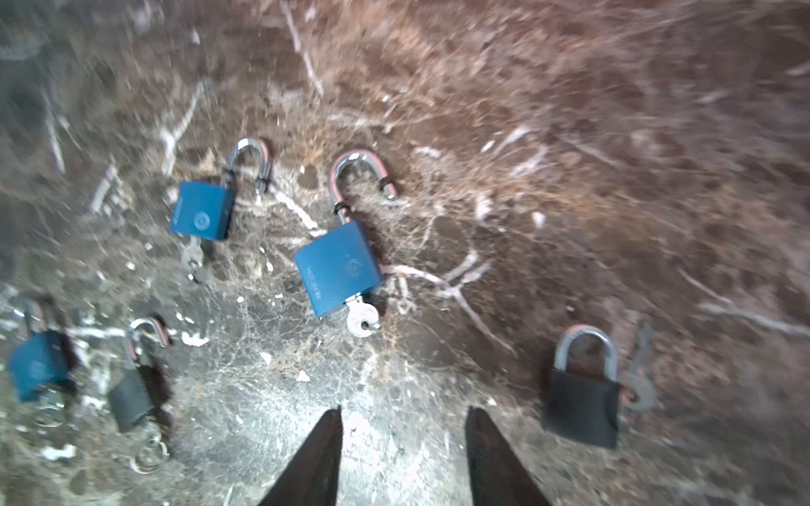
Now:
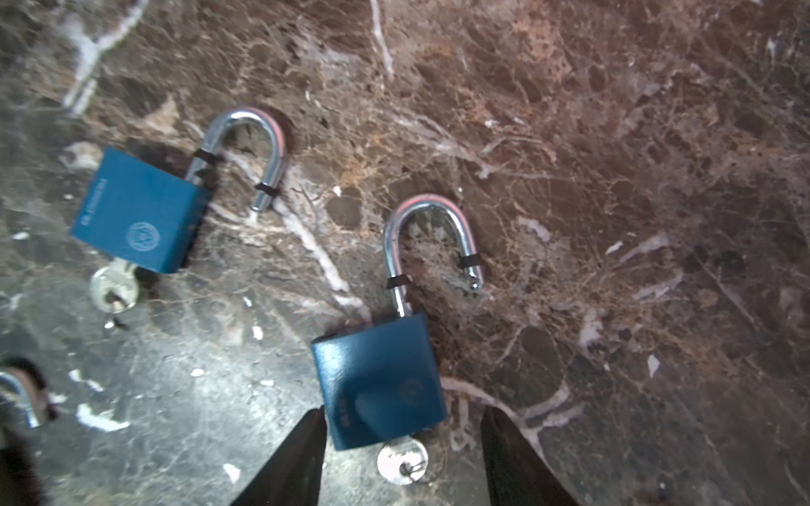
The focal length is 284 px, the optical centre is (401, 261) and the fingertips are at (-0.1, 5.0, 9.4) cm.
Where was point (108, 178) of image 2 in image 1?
[183, 196]
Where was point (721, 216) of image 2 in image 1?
[566, 98]
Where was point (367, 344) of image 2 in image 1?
[322, 244]
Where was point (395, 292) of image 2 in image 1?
[339, 213]
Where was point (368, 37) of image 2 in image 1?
[305, 79]
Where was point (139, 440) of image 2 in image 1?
[214, 348]
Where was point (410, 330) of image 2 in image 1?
[348, 230]
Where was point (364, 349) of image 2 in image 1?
[321, 247]
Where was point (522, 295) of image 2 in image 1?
[428, 197]
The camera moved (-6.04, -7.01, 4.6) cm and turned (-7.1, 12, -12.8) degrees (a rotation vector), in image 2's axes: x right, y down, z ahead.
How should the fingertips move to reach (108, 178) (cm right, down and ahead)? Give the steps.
In image 1: (183, 196)
Lens distortion: small
Corrected for the turn = (183, 196) rotated by (7.1, -12, 12.8) degrees = (84, 70)
Parallax in y = 70 − 178 = -108 px
Pixels from centre = 70 − 261 = -191 px
Depth = (focal length × move down − pixels from centre × move ahead) / parallax = (284 × (-7.01) − (-191) × 4.6) / (-108) = (-1990.84 − (-878.6)) / (-108) = -1112.24 / (-108) = 10.3 cm
Right of the camera = (x − centre x) × depth / focal length = (108 − 401) × 10.3 / 284 = -10.6 cm
Down from the camera = (y − centre y) × depth / focal length = (178 − 261) × 10.3 / 284 = -3.0 cm
Offset = (right, down, depth) − fingertips = (-10.6, -3.0, 10.3) − (-0.1, 5.0, 9.4) = (-10.5, -8.0, 0.9) cm
Would the fingertips close on that exact spot? no
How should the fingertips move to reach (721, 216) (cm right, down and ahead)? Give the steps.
In image 1: (566, 98)
Lens distortion: small
Corrected for the turn = (566, 98) rotated by (7.1, -12, 12.8) degrees = (536, 103)
Parallax in x = 536 − 721 = -185 px
Pixels from centre = 536 − 401 = 135 px
Depth = (focal length × move right − pixels from centre × move ahead) / parallax = (284 × (-6.04) − 135 × 4.6) / (-185) = (-1715.36 − 621) / (-185) = -2336.36 / (-185) = 12.6 cm
Right of the camera = (x − centre x) × depth / focal length = (721 − 401) × 12.6 / 284 = 14.2 cm
Down from the camera = (y − centre y) × depth / focal length = (216 − 261) × 12.6 / 284 = -2.0 cm
Offset = (right, down, depth) − fingertips = (14.2, -2.0, 12.6) − (-0.1, 5.0, 9.4) = (14.3, -7.0, 3.2) cm
Would the fingertips close on that exact spot? no
